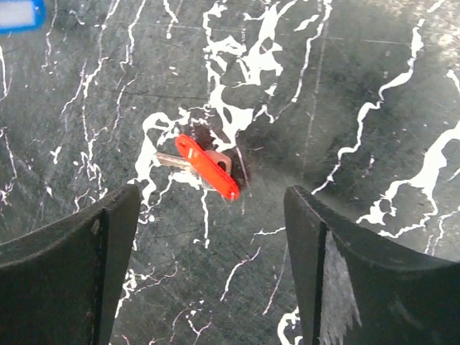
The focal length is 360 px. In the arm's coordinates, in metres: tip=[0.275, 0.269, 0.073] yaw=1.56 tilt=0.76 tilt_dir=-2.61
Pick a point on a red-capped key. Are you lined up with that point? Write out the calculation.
Red-capped key: at (206, 165)
Going straight down, the gripper lands at: (258, 158)
Offset right in the picture ~ -0.026 m
Offset up in the picture ~ -0.003 m
Picture right, in the arm's axes = (cos(yaw), sin(yaw)) = (cos(1.56), sin(1.56)) = (0.011, 1.000)
Picture up, in the arm's axes = (-sin(yaw), cos(yaw)) = (-1.000, 0.011)
Move = offset right * picture right + offset up * picture up = -0.026 * (0.011, 1.000) + (-0.003) * (-1.000, 0.011) = (0.003, -0.026) m
New position = tip + move = (0.275, 0.269) + (0.003, -0.026) = (0.278, 0.243) m
Distance to move = sqrt(0.003**2 + (-0.026)**2) = 0.026 m
Lined up (within 0.02 m)? 0.026 >= 0.02, so no
